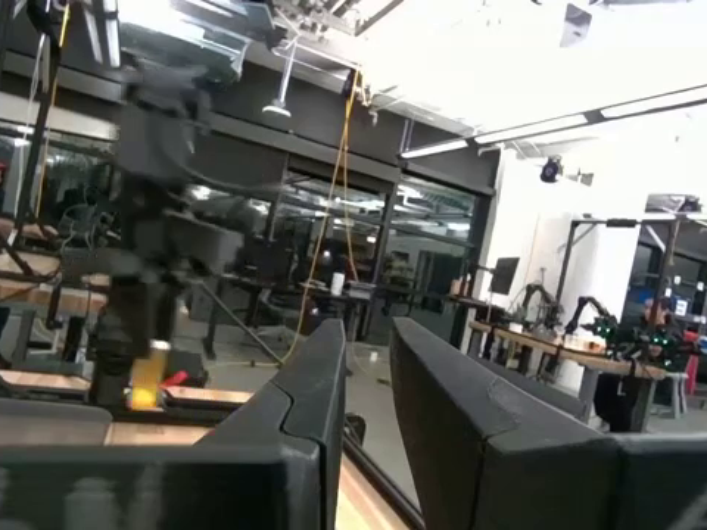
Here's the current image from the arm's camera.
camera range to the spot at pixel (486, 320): 428 cm
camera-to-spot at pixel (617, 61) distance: 355 cm
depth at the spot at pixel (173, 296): 44 cm
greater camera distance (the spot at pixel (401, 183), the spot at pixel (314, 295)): the spot at pixel (401, 183)
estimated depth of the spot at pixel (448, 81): 431 cm
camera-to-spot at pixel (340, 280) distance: 454 cm
